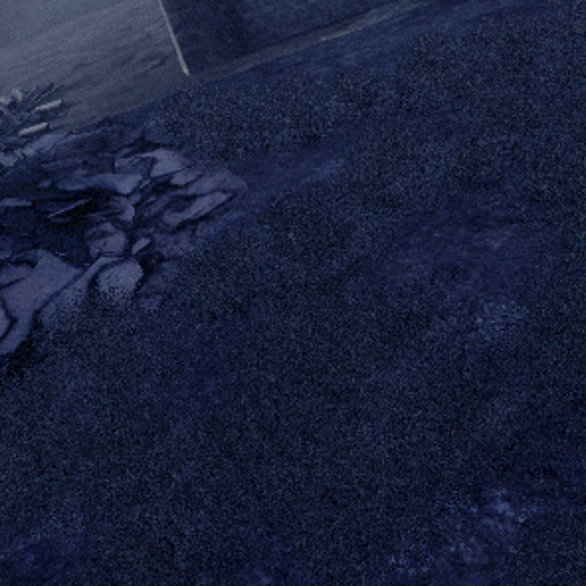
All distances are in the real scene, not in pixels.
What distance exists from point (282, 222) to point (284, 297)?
87 cm

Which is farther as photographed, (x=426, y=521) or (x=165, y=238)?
(x=165, y=238)

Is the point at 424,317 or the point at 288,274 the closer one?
the point at 424,317

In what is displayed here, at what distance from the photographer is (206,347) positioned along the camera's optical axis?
5.70 meters

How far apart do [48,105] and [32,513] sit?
12.2m

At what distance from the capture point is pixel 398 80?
807cm

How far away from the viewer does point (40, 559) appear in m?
4.44

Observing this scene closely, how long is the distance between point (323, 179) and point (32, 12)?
30.5 metres

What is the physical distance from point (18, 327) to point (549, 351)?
16.1 ft

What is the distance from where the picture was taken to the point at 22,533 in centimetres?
464

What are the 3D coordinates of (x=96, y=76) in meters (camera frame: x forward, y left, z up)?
(15.86, 5.33, 5.86)

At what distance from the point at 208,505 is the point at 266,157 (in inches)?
216

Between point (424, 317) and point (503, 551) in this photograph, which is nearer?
point (503, 551)

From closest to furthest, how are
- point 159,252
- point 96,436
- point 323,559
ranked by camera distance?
point 323,559 < point 96,436 < point 159,252

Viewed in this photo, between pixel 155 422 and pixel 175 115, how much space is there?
6.66 meters

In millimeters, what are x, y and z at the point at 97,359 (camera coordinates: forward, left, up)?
(5349, 1683, -547)

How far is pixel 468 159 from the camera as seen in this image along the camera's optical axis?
21.0ft

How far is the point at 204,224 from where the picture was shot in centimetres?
744

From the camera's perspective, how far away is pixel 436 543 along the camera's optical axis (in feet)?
12.7

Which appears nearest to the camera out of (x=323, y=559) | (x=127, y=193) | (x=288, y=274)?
(x=323, y=559)

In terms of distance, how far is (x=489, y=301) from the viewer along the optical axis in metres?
5.22

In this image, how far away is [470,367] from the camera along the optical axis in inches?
174

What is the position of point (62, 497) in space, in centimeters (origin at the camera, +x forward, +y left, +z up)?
(462, 168, -145)
